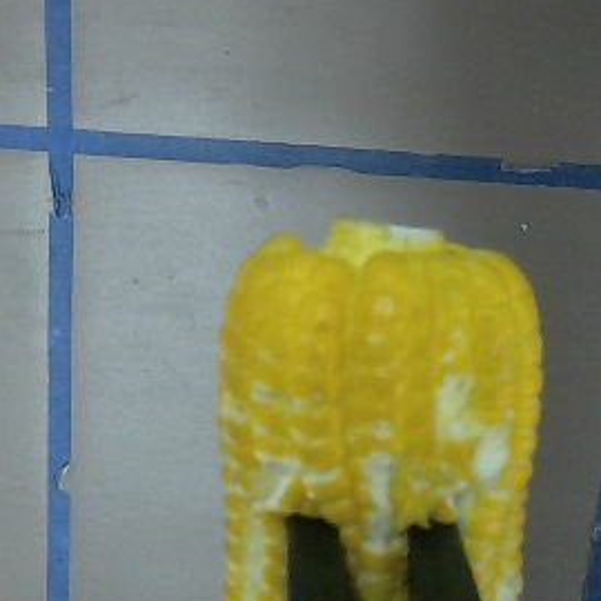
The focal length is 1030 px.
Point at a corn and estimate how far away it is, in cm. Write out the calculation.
Pixel: (379, 359)
Endpoints: (225, 478), (528, 478)
Apparent size = 528 - 225 = 303 px
Physical size: about 4.6 cm
Depth = focal length * physical size / apparent size = 1030 * 4.6 / 303 = 15.6 cm
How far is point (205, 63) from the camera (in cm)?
40.1
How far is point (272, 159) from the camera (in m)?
0.410
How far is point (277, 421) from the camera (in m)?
0.149
